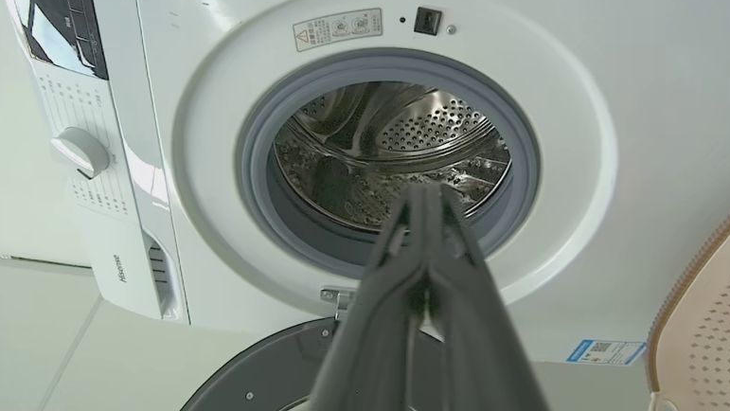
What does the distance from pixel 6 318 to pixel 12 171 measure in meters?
0.360

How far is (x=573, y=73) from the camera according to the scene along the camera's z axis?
42.6 centimetres

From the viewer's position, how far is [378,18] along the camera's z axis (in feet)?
1.346

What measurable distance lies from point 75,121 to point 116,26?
0.137 metres

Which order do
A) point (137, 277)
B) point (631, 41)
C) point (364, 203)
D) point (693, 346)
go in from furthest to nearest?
point (364, 203) > point (137, 277) > point (693, 346) > point (631, 41)

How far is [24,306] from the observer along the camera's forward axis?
49.49 inches

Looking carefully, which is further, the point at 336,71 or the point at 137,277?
the point at 137,277

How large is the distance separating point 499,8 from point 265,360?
19.69 inches

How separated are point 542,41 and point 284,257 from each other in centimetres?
42.0

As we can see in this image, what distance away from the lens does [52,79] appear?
18.92 inches

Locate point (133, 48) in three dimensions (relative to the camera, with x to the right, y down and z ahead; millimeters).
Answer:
(-208, -143, 438)

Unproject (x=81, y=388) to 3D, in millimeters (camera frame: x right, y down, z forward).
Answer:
(-610, 395, 1103)

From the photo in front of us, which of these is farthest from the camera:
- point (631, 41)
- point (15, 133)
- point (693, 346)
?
point (15, 133)

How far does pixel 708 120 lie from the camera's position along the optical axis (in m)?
0.431

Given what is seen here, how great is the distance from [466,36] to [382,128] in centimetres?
51.8

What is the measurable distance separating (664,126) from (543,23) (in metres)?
0.179

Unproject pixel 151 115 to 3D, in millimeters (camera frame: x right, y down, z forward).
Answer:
(-212, -91, 487)

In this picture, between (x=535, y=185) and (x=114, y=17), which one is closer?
(x=114, y=17)

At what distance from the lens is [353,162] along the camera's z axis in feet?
3.164

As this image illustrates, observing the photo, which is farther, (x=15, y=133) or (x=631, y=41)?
(x=15, y=133)

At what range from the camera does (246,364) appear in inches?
23.81

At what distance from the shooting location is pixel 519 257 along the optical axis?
609 millimetres

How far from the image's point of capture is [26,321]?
48.31 inches
